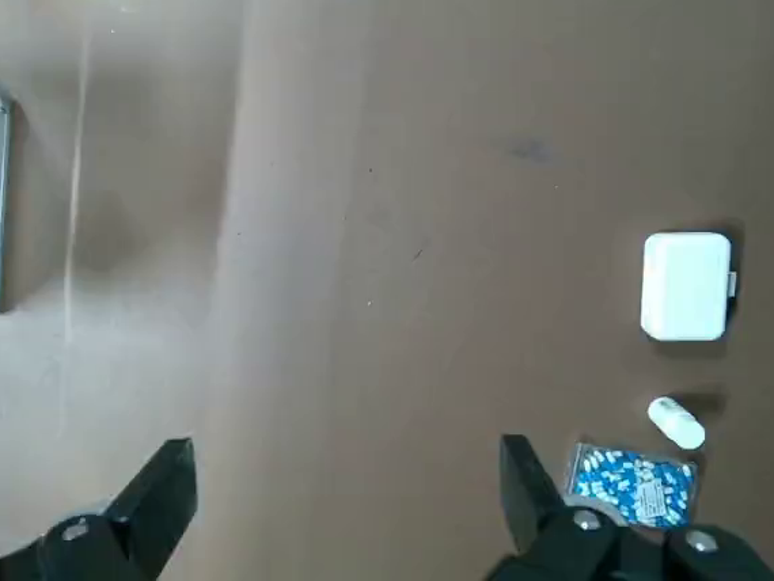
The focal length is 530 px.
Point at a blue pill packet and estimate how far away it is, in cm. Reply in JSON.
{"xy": [648, 489], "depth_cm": 57.3}
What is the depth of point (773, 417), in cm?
56.7
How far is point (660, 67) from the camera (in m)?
0.52
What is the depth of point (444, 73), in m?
0.53
